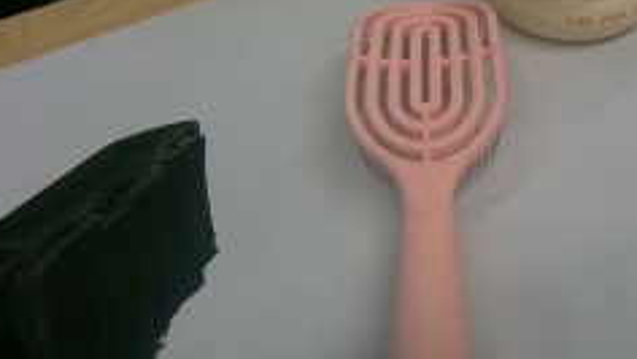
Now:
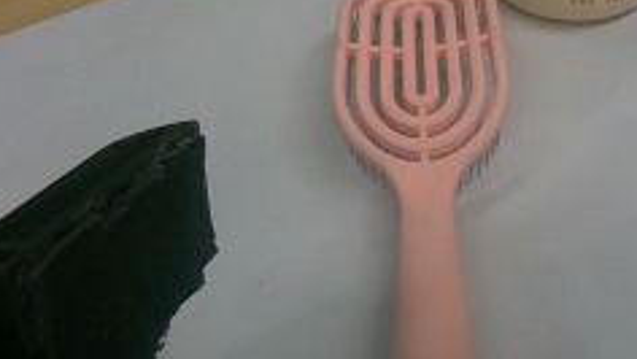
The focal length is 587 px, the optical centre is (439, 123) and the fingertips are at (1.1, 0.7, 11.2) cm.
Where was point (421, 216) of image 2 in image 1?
[422, 212]
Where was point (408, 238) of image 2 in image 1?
[409, 233]
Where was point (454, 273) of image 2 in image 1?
[451, 262]
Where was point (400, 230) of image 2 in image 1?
[402, 227]
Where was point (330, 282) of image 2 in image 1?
[336, 276]
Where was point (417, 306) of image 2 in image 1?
[414, 290]
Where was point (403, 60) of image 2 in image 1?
[410, 72]
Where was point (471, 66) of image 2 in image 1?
[472, 76]
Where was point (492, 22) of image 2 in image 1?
[493, 38]
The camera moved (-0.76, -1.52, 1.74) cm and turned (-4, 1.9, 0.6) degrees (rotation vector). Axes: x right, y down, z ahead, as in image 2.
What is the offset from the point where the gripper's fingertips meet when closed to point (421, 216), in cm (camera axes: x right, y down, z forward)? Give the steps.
Match in image 1: (422, 212)
Lens distortion: small
Corrected for the turn = (422, 212) rotated by (4, -1.9, -0.6) degrees = (403, 171)
Shift in y = 171 - 216 = -45 px
Pixels from centre = 171 - 123 = 48 px
Depth = (focal length * move down - pixels from centre * move ahead) / shift = (587 * (-1.52) - 48 * 1.74) / (-45) = (-892.24 - 83.52) / (-45) = -975.76 / (-45) = 21.7 cm
Right of the camera = (x - centre x) * depth / focal length = (421 - 439) * 21.7 / 587 = -0.7 cm
Down from the camera = (y - centre y) * depth / focal length = (216 - 123) * 21.7 / 587 = 3.4 cm
Offset = (right, down, depth) - fingertips = (-0.7, 3.4, 21.7) - (1.1, 0.7, 11.2) = (-1.8, 2.7, 10.5) cm
Between the fingers? no
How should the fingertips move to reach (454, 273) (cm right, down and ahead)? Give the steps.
Match in image 1: (451, 262)
Lens distortion: small
Corrected for the turn = (451, 262) rotated by (4, -1.9, -0.6) degrees = (433, 219)
Shift in y = 219 - 273 = -54 px
Pixels from centre = 219 - 123 = 96 px
Depth = (focal length * move down - pixels from centre * move ahead) / shift = (587 * (-1.52) - 96 * 1.74) / (-54) = (-892.24 - 167.04) / (-54) = -1059.28 / (-54) = 19.6 cm
Right of the camera = (x - centre x) * depth / focal length = (454 - 439) * 19.6 / 587 = 0.5 cm
Down from the camera = (y - centre y) * depth / focal length = (273 - 123) * 19.6 / 587 = 5.0 cm
Offset = (right, down, depth) - fingertips = (0.5, 5.0, 19.6) - (1.1, 0.7, 11.2) = (-0.6, 4.3, 8.4) cm
Between the fingers? no
